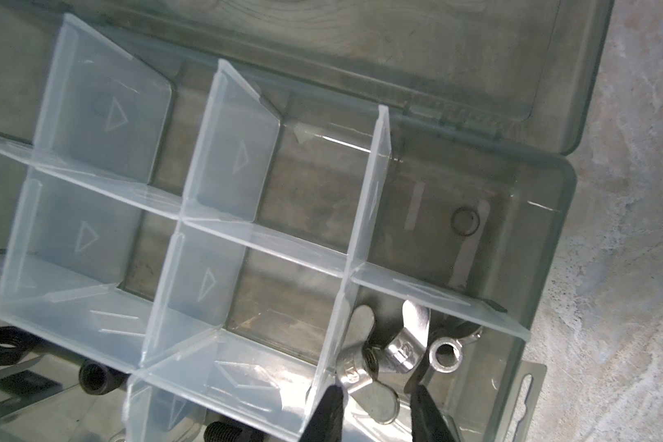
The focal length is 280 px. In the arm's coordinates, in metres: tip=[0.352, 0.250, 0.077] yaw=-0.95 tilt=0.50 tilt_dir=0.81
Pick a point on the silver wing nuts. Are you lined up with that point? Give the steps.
Silver wing nuts: at (354, 368)
Going straight down, the gripper lands at: (381, 342)
Gap right in the picture ≈ -0.013 m
Gap up in the picture ≈ -0.009 m
Picture right, in the arm's axes = (cos(yaw), sin(yaw)) = (cos(-0.95), sin(-0.95)) = (0.582, -0.813)
Picture up, in the arm's axes = (-sin(yaw), cos(yaw)) = (0.813, 0.582)
Move = gap right * picture right + gap up * picture up = -0.013 * (0.582, -0.813) + (-0.009) * (0.813, 0.582) = (-0.015, 0.005) m
Goal = tip + move = (0.352, 0.250) + (-0.015, 0.005) = (0.337, 0.255) m
Distance to move = sqrt((-0.015)^2 + 0.005^2) = 0.016 m
Lined up (within 0.02 m)? 0.016 < 0.02, so yes
